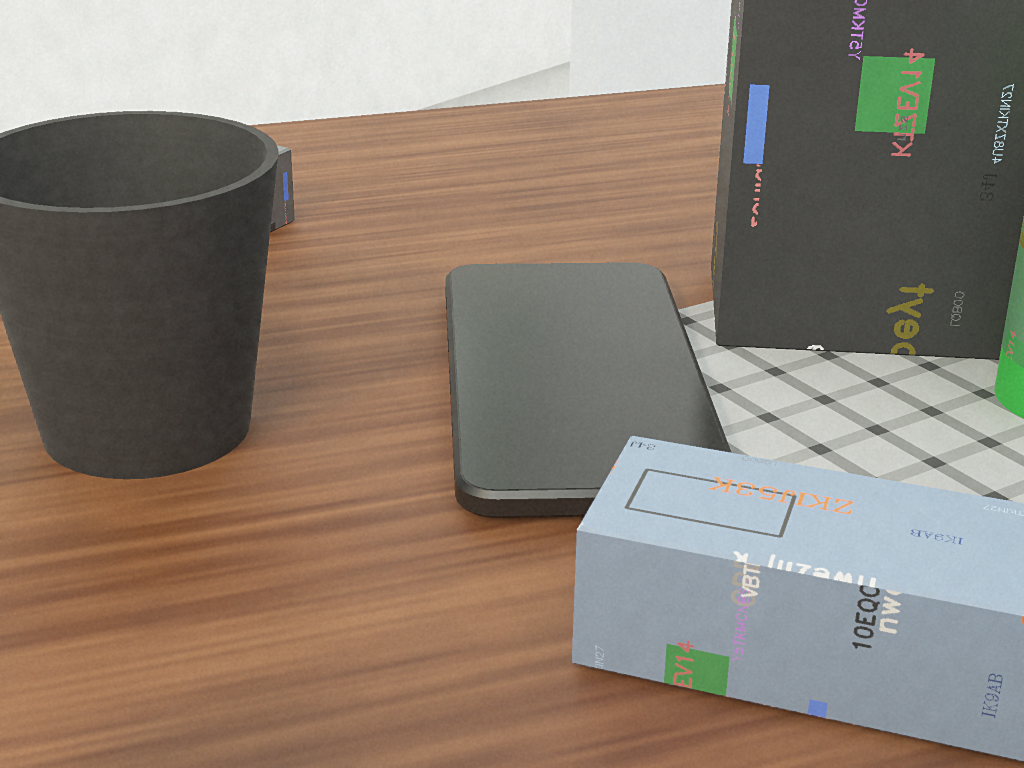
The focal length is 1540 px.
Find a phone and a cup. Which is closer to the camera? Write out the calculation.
Phone: pixel (564, 381), depth ≈ 44.6 cm
Cup: pixel (136, 284), depth ≈ 37.7 cm
Comparison: 37.7 < 44.6
Answer: cup
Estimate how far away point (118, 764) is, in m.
0.310
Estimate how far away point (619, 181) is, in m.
0.629
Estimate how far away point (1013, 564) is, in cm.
31.3
